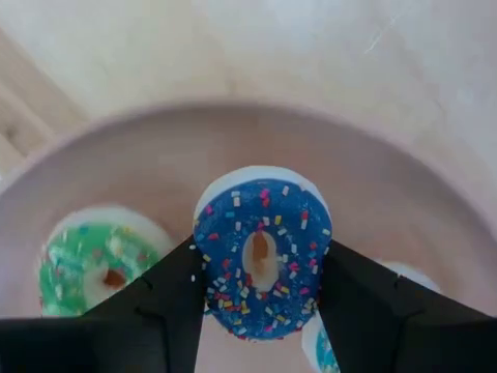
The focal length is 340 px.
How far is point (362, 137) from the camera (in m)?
0.12
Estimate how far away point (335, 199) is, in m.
0.12
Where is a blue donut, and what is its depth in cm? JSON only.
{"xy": [263, 257], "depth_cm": 8.9}
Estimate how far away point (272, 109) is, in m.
0.12
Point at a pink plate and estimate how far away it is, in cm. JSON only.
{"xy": [60, 176], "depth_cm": 11.6}
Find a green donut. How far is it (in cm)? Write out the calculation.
Pixel: (95, 262)
Edges: (39, 294), (143, 215)
Size in pixels = sqrt((143 - 39)^2 + (294 - 215)^2) = 131 px
Actual size: about 4.8 cm
Distance = focal length * actual size / size in pixels = 340 * 4.8 / 131 = 12.5 cm
